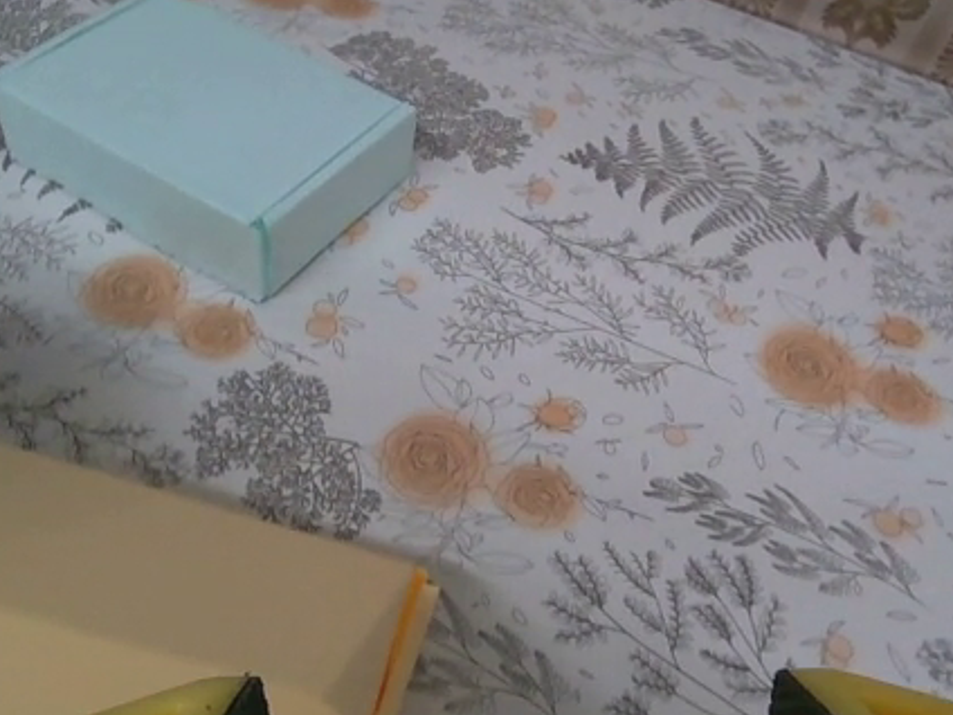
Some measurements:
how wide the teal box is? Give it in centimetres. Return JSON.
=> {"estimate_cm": 16}
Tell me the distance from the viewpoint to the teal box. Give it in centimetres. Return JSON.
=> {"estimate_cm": 36}
